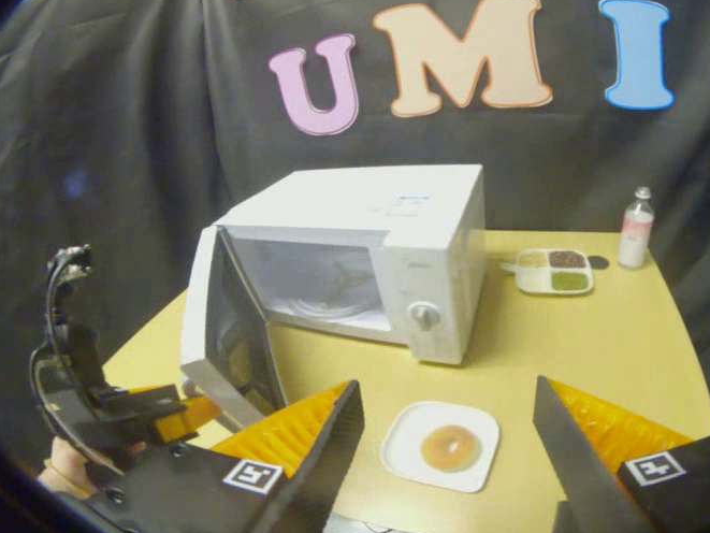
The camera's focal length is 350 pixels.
The estimated depth of the yellow table seen at (x=616, y=354) from the camera is 389 millimeters.
The divided dish seen at (x=553, y=271) has a depth from the camera of 588 millimeters.
When the surface at (x=650, y=148) and the food seen at (x=449, y=447) are compared by camera distance, the farther is the surface at (x=650, y=148).
